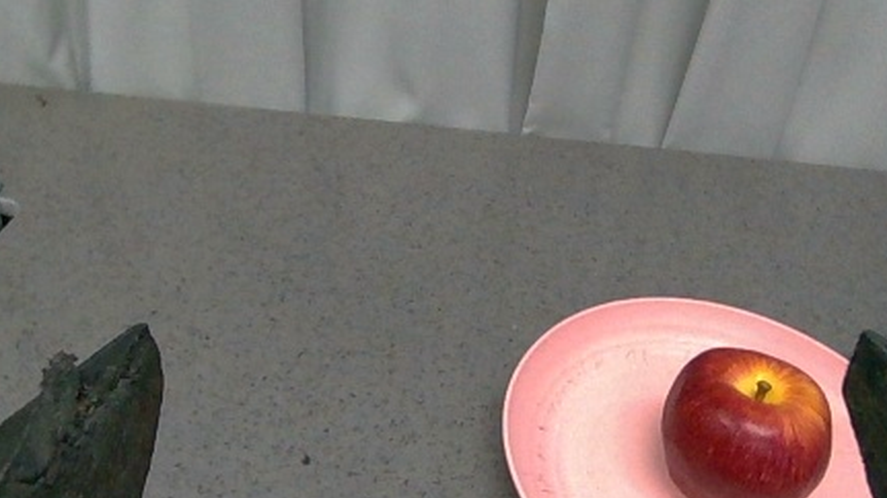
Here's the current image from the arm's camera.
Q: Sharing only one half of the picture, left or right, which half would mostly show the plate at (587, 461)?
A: Right.
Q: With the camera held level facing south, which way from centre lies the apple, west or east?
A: West.
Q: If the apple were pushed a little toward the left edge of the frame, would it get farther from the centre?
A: No.
